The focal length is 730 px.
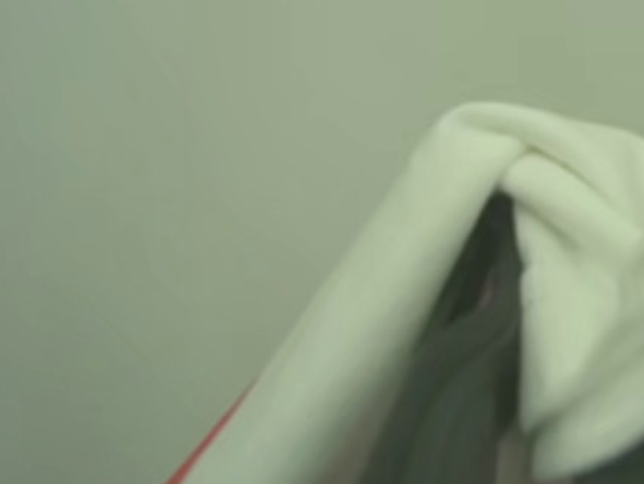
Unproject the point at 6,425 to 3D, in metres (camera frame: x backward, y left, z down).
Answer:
(-0.878, 0.300, 0.180)

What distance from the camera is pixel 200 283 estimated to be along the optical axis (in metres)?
0.718

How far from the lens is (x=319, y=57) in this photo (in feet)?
1.936

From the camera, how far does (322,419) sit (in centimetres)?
9.3

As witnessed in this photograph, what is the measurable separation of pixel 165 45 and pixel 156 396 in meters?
0.334

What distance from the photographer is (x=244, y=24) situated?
607mm

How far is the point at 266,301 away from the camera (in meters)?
0.696

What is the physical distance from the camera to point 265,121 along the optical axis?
63.2cm

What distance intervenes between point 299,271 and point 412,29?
0.764 feet

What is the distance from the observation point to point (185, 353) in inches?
29.70

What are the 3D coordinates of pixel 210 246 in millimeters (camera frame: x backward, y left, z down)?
(-699, 89, 2)

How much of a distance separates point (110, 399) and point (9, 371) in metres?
0.108

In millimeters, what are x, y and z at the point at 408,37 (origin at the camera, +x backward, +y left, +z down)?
(-553, -62, -152)

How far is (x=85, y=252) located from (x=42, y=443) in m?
0.231

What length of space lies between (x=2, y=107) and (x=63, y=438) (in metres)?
0.331

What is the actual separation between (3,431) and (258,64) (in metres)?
0.494

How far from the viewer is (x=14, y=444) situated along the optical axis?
0.883 metres

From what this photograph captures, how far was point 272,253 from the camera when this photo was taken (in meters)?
0.676
